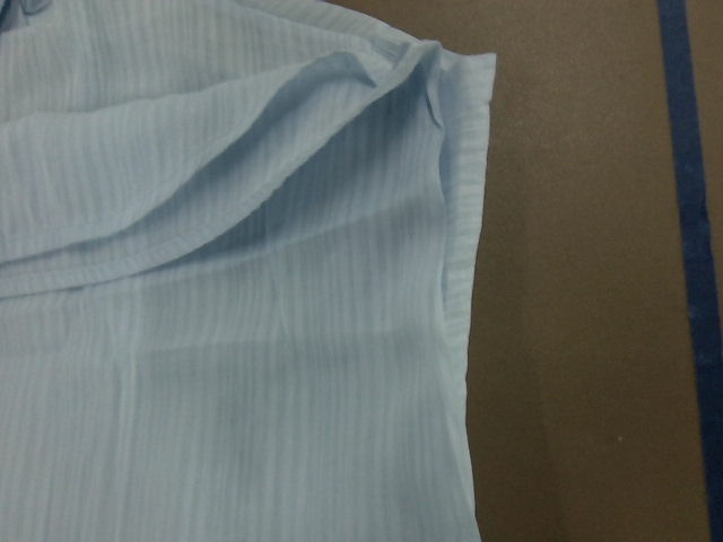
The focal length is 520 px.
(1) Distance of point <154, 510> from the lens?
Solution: Close to 19.4 centimetres.
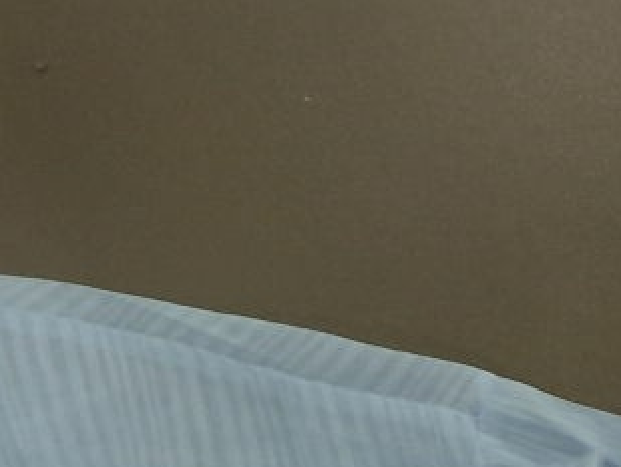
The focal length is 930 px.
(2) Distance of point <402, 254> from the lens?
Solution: Close to 23.7 centimetres.
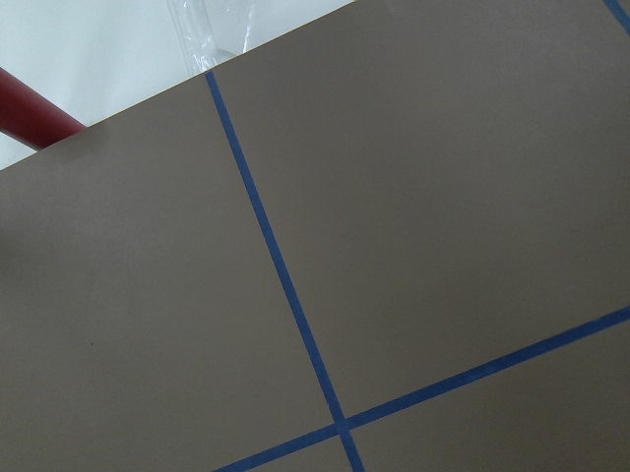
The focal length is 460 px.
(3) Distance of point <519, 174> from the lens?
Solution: Close to 42.0 centimetres.
